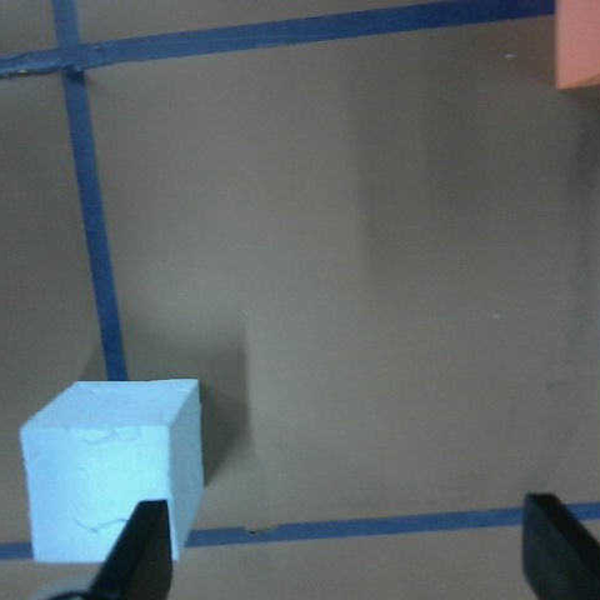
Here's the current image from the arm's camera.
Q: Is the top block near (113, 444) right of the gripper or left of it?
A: left
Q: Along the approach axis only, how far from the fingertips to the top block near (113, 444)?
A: about 6.4 cm
